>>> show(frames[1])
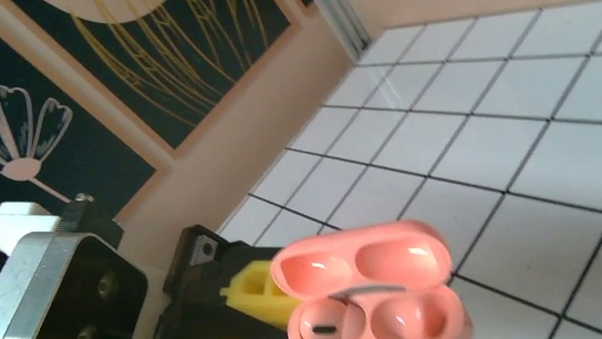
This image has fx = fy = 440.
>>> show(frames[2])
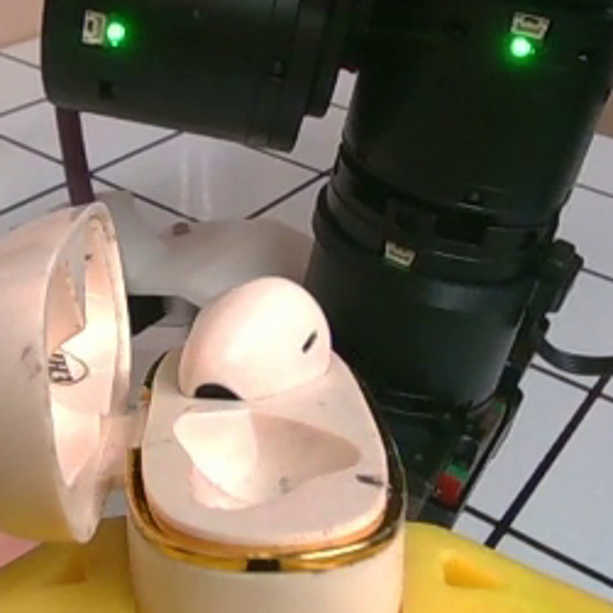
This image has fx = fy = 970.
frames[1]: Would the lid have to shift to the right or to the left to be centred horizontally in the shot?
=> left
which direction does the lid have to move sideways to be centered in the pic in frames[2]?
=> right
